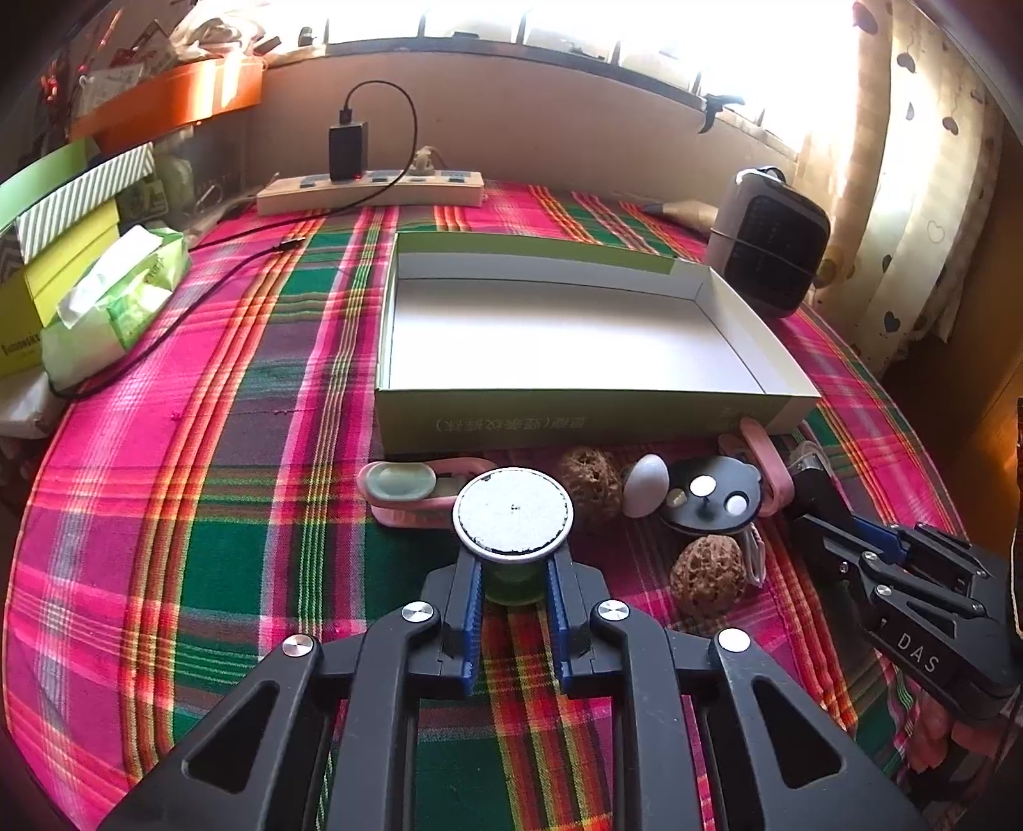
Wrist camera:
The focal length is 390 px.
width of the round silver lid - 3.4 cm
the black disc range from camera - 14.2 cm
the black charger/the round silver lid farther from lens - the black charger
measured distance the open green-and-white box at (576, 419) to the black charger at (348, 151) - 38.3 cm
